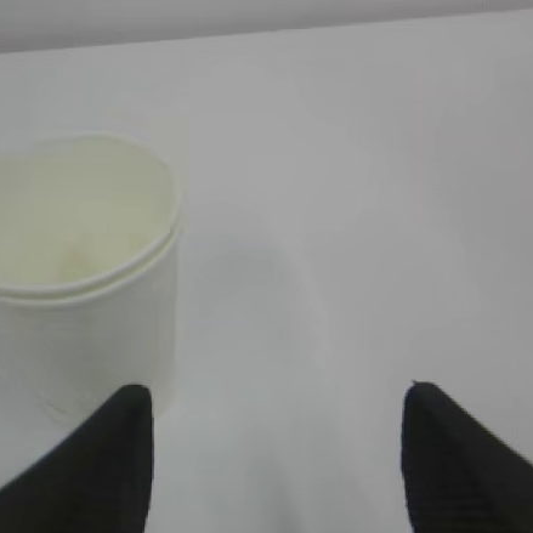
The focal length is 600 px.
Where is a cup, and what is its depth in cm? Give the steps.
Location: (61, 230)
Opposite edges: (61, 139), (61, 419)
Size in pixels = 419 - 139 = 280 px
True size ≈ 9.4 cm
Distance = focal length · true size / size in pixels = 600 · 9.4 / 280 = 20.1 cm
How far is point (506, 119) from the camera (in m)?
0.389
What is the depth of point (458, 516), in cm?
8.9
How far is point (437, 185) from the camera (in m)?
0.332
